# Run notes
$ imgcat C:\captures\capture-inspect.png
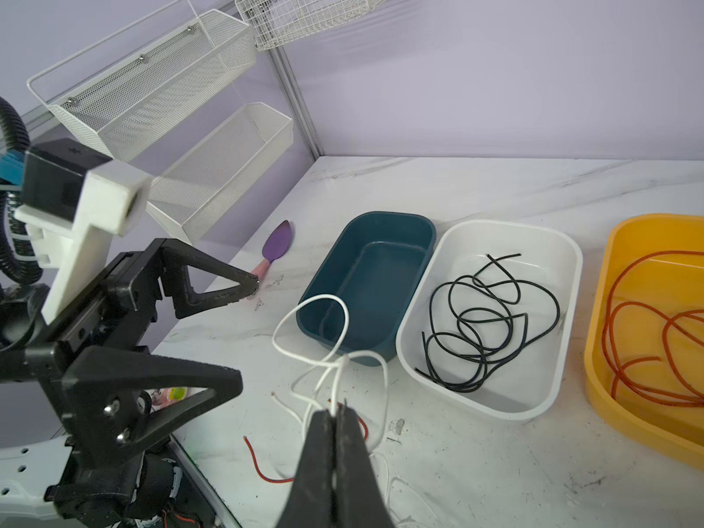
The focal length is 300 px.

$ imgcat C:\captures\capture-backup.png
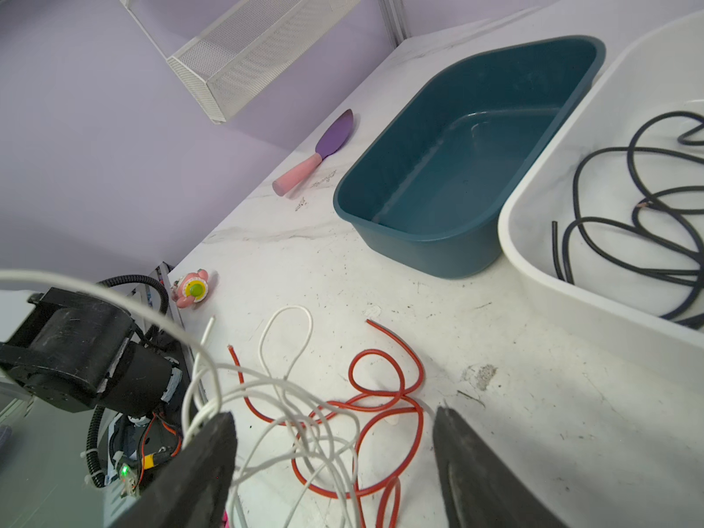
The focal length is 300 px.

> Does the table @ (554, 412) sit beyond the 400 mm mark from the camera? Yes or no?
no
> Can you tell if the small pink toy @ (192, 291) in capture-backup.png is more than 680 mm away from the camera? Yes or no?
no
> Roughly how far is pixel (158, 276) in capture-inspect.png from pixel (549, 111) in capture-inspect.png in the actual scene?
Estimated: 648 mm.
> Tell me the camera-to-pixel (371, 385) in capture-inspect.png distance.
Close to 415 mm.
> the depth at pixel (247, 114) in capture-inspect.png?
I'd estimate 682 mm.
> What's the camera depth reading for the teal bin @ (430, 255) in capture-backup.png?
228 mm from the camera.
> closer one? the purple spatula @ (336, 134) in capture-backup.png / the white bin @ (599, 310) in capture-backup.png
The white bin is in front.
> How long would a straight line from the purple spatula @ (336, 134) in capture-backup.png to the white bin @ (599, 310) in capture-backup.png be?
It comes to 467 mm.
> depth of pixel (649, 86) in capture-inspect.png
About 459 mm from the camera.
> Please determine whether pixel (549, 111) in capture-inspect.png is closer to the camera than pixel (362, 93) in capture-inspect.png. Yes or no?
yes
